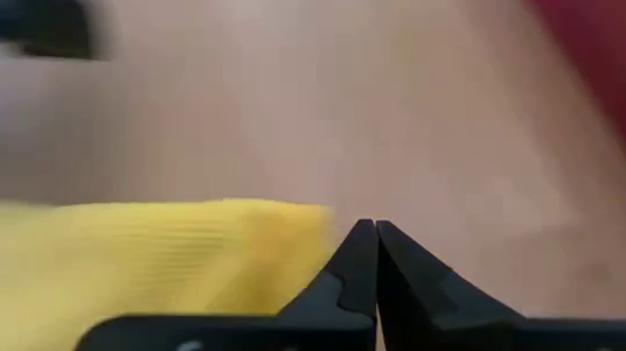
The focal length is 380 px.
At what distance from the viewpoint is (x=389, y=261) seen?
0.262 feet

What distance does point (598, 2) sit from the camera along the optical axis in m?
0.157

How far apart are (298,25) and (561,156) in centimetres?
13.1

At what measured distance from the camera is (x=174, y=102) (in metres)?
0.155

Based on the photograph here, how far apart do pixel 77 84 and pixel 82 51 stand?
0.044 meters

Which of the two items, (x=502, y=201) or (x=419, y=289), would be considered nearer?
(x=419, y=289)

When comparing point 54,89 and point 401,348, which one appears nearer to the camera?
point 401,348

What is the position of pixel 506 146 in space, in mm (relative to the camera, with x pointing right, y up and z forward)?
(82, 12, 156)

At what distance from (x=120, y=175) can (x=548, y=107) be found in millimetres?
181

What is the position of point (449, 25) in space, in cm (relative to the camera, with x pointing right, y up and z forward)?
(6.8, 7.5, 18.5)

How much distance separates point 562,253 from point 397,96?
9.0 cm

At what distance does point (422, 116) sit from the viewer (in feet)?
0.525

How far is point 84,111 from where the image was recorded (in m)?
0.151

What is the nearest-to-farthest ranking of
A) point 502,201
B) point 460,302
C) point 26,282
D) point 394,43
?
point 460,302
point 26,282
point 502,201
point 394,43

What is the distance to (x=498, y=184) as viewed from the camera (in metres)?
0.148

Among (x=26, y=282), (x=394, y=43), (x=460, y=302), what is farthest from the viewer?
(x=394, y=43)

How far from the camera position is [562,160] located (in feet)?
0.508

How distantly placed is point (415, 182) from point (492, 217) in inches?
1.28

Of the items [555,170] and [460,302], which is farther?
[555,170]

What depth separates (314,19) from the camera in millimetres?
180

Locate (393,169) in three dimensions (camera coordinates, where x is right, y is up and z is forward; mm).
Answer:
(32, 2, 148)

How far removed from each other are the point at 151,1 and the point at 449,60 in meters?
0.140

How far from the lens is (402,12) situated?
0.612 ft
